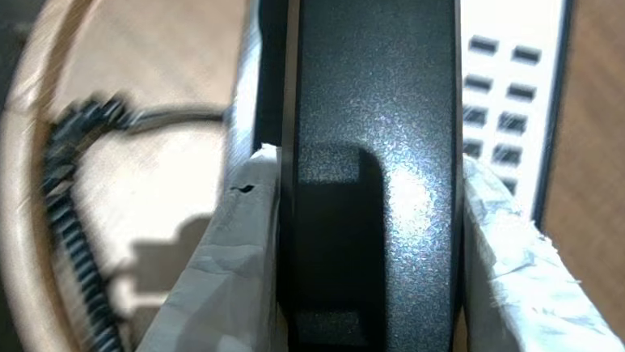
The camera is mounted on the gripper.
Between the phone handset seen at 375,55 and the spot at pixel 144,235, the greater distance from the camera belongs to the spot at pixel 144,235.
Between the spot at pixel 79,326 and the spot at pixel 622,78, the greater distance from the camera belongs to the spot at pixel 622,78.
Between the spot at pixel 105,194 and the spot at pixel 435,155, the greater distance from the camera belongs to the spot at pixel 105,194.
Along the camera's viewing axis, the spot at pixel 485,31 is 24.0 cm out.
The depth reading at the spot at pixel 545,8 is 24.5 cm.
